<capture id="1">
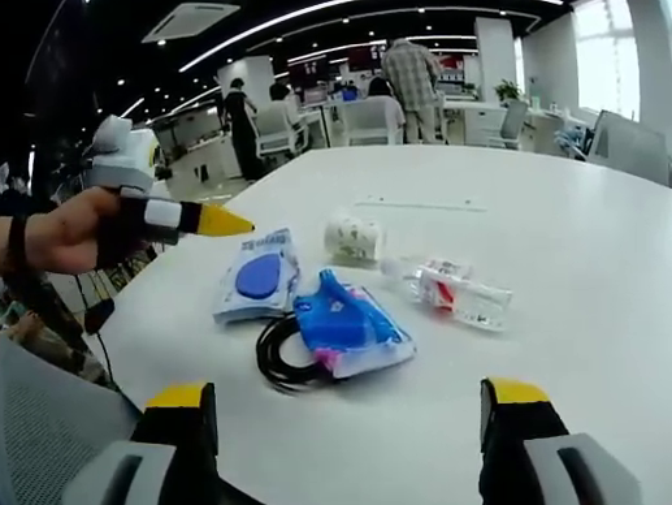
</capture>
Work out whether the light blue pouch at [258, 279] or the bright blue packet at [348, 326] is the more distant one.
the light blue pouch
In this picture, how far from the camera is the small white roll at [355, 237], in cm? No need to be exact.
about 40 cm
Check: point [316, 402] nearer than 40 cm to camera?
yep
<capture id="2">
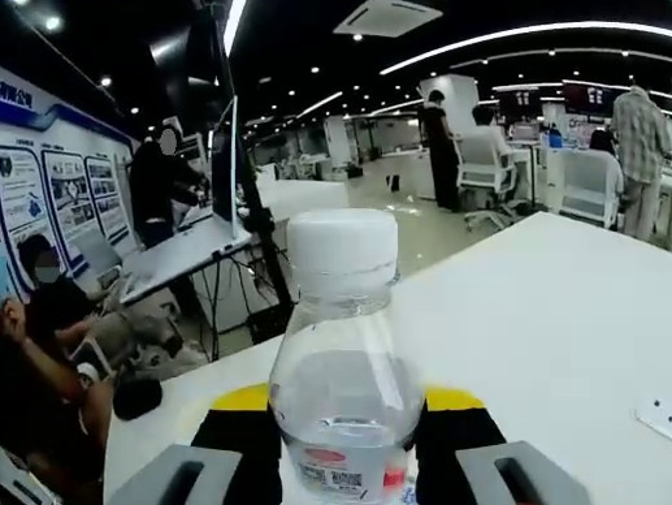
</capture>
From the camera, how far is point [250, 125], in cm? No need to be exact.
about 490 cm
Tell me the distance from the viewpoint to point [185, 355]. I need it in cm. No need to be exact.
about 118 cm
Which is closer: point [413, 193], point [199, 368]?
point [199, 368]
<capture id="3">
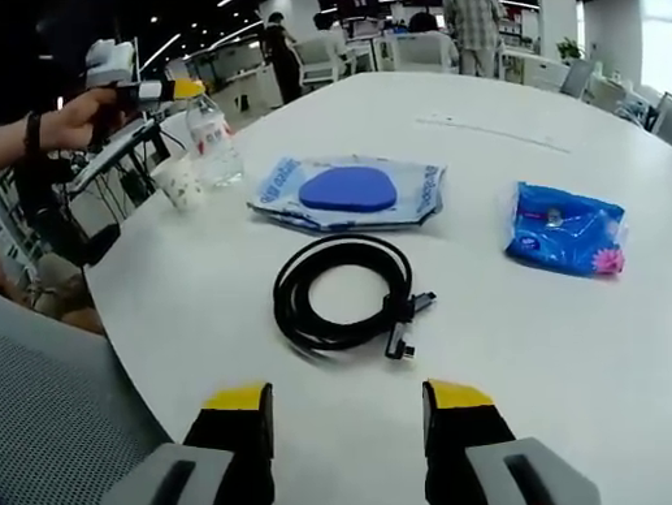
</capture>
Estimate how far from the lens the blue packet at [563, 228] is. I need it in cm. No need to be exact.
about 18 cm
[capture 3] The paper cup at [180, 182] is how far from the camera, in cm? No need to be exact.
about 34 cm
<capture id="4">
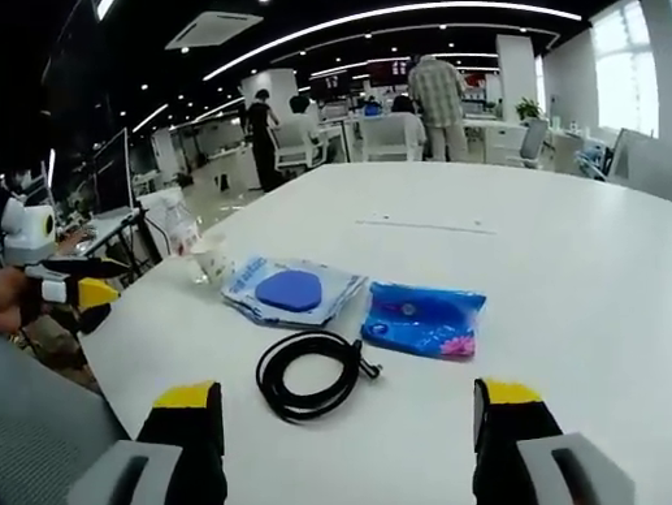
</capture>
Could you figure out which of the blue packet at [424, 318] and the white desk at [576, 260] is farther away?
the white desk
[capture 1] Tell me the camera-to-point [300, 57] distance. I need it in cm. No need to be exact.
about 510 cm
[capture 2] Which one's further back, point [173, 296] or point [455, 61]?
point [455, 61]
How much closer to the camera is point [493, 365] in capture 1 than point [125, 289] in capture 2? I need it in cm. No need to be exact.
17 cm
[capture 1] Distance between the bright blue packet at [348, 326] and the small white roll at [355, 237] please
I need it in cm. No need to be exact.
about 16 cm
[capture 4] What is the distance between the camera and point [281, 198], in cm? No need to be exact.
about 86 cm
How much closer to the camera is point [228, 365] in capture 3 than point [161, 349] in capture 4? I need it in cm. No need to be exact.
14 cm
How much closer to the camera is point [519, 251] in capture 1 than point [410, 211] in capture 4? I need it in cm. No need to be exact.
22 cm
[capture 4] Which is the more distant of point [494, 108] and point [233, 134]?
point [233, 134]
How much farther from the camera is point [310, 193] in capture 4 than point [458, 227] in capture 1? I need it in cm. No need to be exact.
39 cm
